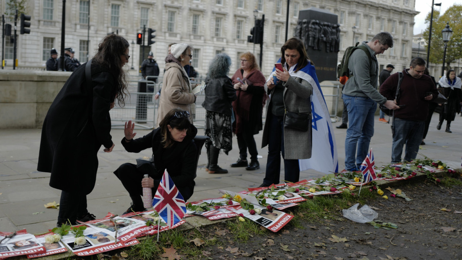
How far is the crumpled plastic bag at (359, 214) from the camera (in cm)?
446.1
